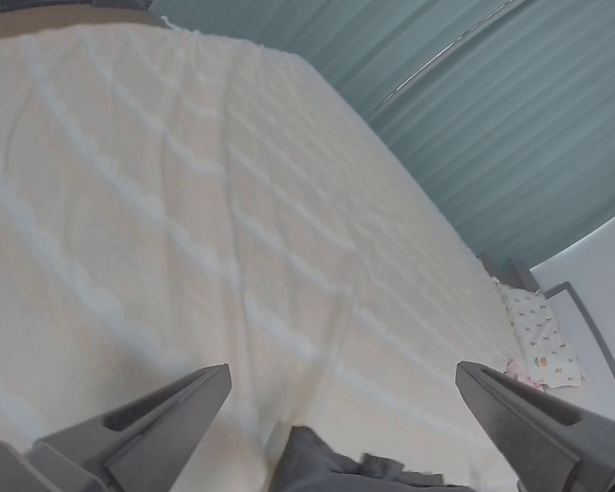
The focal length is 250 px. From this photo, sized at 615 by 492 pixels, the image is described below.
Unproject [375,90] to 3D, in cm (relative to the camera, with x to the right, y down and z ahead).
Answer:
(35.2, -85.7, 118.8)

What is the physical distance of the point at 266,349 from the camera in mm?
176

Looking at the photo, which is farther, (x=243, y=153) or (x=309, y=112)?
(x=309, y=112)

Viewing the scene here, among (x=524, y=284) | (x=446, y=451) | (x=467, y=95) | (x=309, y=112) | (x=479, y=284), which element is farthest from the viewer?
(x=524, y=284)

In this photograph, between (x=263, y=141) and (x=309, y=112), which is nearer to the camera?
(x=263, y=141)

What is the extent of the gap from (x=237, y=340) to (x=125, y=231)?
0.108 m

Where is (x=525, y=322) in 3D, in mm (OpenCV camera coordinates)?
(1168, 424, 995)

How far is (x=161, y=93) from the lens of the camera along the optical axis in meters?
0.239

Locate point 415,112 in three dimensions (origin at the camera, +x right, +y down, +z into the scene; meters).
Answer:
(0.578, -0.745, 1.183)

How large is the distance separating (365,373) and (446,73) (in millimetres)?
1458

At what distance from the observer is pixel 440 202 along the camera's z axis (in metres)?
1.435

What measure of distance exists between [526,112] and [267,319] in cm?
165.6

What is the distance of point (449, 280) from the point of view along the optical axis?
597mm

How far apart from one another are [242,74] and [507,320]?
1477mm

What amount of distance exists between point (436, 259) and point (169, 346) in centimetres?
64.9

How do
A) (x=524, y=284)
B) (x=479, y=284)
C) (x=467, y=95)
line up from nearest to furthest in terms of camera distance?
(x=479, y=284) < (x=467, y=95) < (x=524, y=284)

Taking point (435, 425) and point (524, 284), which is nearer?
point (435, 425)

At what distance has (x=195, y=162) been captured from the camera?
22.6 centimetres

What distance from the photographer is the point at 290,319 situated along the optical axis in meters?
0.207

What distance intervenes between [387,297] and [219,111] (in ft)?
1.120

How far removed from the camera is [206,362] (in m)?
0.145

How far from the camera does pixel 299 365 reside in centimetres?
18.6

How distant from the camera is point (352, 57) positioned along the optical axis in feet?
3.679
